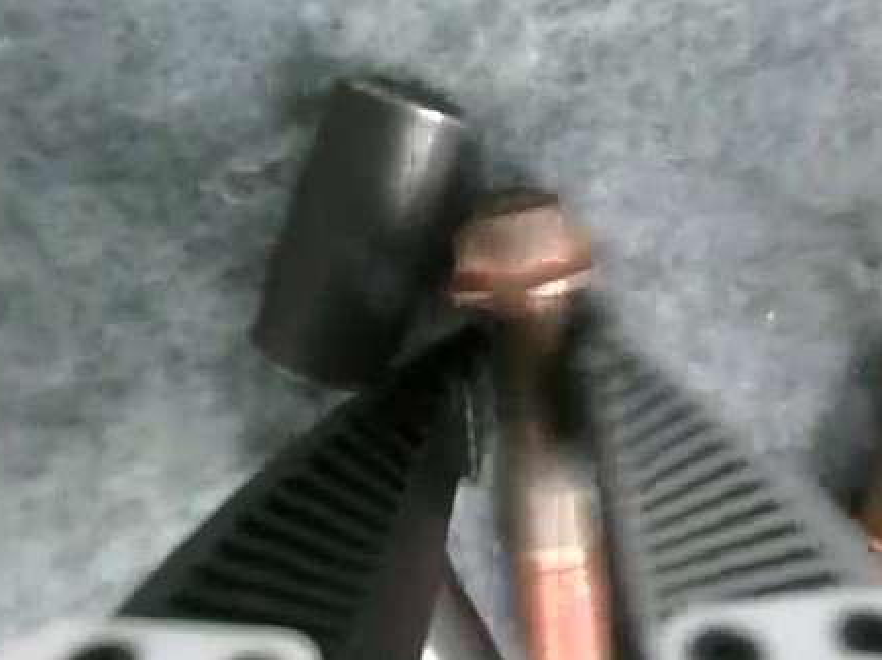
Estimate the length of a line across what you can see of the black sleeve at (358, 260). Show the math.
Actual size ≈ 3.5 cm
Edge pixels: (317, 381), (418, 91)
Apparent size = √((418 - 317)² + (381 - 91)²) = 307 px
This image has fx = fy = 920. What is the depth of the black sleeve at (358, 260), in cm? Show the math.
Distance from the camera = focal length × actual size / apparent size = 920 × 3.5 / 307 = 10.5 cm
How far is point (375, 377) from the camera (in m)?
0.109
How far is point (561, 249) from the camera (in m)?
0.106
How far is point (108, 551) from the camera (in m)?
0.120
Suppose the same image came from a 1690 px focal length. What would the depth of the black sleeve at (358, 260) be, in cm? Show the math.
Distance from the camera = focal length × actual size / apparent size = 1690 × 3.5 / 307 = 19.3 cm
